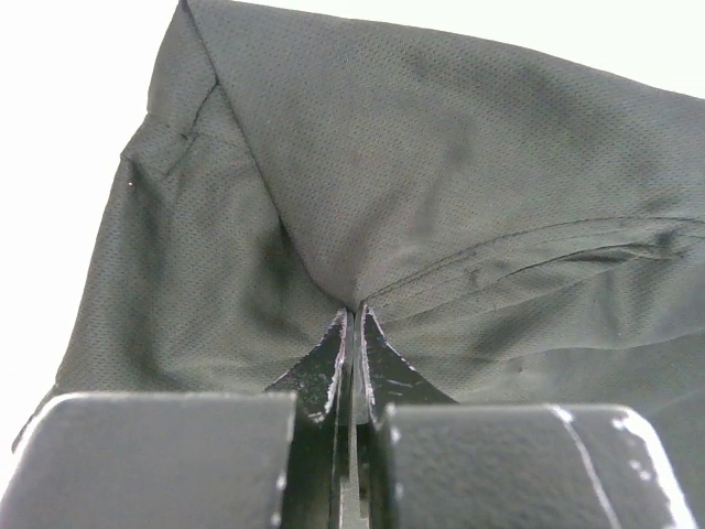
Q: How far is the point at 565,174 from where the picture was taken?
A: approximately 0.146 m
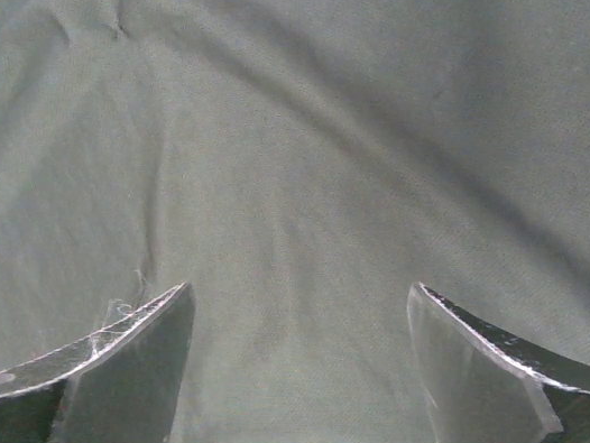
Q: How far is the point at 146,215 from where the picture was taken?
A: approximately 0.257 m
